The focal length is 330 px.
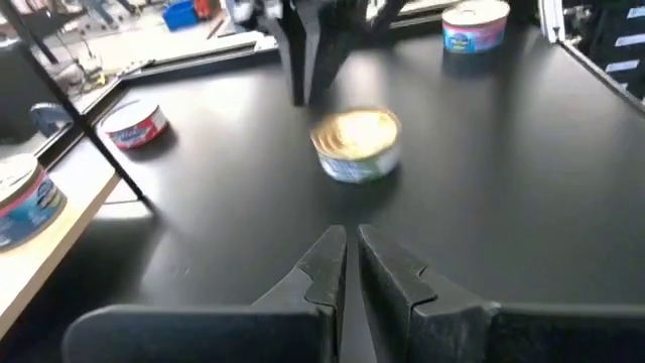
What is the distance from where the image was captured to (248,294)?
0.253m

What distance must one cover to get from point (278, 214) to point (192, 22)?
4715mm

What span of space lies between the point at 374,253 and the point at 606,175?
28.6 centimetres

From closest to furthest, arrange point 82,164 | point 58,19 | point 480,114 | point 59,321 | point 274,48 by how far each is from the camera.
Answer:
point 59,321 < point 480,114 < point 82,164 < point 274,48 < point 58,19

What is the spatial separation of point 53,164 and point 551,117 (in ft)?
2.155

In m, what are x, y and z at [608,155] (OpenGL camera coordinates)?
(0.245, 0.025, -0.279)

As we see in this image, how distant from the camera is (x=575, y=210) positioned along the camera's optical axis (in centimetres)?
24.8

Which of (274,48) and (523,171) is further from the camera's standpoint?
(274,48)

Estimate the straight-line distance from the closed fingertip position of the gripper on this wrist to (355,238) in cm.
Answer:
16.4

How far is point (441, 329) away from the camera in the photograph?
0.160 feet

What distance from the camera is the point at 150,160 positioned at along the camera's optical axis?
0.427m

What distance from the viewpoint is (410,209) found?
0.922 feet

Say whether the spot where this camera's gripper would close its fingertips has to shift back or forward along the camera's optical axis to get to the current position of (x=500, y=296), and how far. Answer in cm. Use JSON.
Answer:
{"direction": "forward", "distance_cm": 10.4}

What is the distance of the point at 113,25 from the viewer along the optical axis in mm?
4465

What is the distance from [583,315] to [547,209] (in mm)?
263

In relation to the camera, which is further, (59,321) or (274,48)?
(274,48)

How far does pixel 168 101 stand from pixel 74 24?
4910 millimetres

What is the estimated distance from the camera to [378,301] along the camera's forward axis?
0.080 metres

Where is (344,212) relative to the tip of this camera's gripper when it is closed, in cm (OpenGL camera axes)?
(0.8, -0.5, -18.5)

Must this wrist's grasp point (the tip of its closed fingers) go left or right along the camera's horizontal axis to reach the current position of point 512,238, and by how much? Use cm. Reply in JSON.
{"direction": "right", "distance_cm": 13.0}

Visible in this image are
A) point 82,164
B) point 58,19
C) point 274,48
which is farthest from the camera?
point 58,19

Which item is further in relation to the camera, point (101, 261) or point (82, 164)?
point (82, 164)

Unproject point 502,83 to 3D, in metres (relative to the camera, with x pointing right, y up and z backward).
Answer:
(0.213, 0.122, -0.389)

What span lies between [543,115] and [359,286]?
0.266m

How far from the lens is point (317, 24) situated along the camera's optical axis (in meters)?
0.258

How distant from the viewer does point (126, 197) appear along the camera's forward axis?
37.9 cm

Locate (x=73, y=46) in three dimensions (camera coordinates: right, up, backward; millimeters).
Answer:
(-3104, 1707, -3989)
